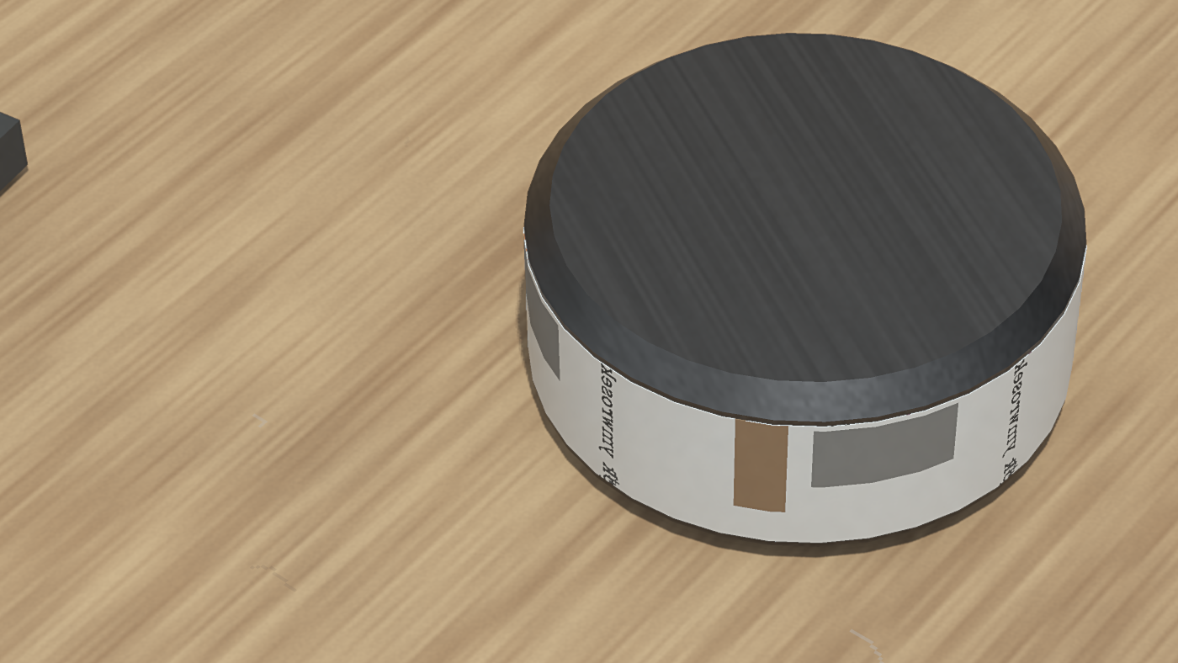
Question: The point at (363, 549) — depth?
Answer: 50.8 cm

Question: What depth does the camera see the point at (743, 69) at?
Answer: 53.0 cm

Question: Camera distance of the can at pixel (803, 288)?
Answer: 49.6 cm

